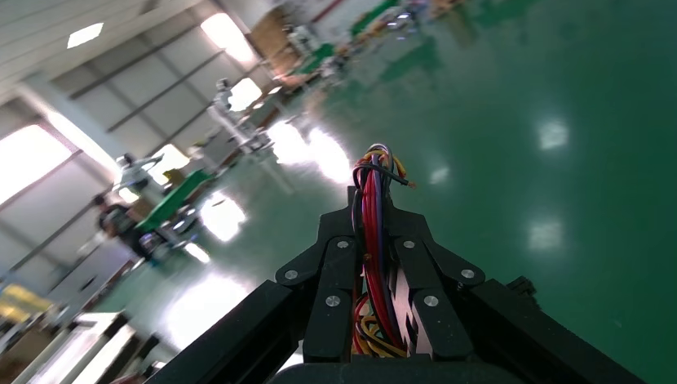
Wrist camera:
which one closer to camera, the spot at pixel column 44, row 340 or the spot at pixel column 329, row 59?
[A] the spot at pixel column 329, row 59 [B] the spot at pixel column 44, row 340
B

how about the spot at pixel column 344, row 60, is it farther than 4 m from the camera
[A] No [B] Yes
B

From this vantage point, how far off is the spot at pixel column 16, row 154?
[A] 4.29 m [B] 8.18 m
A

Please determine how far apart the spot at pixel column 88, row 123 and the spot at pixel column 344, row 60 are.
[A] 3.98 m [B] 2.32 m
A

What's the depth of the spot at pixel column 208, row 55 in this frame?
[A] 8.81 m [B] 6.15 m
B

